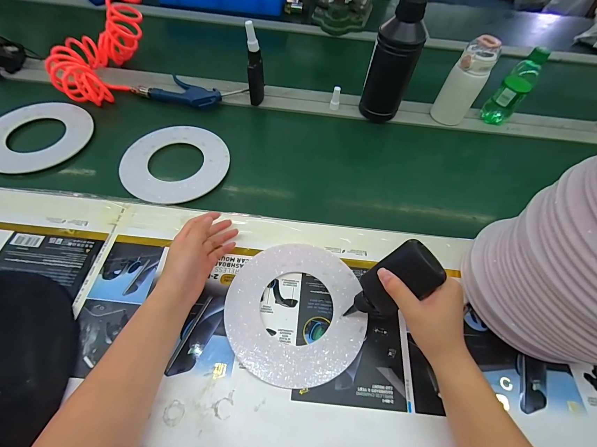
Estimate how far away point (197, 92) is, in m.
0.627
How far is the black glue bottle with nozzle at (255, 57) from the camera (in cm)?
58.4
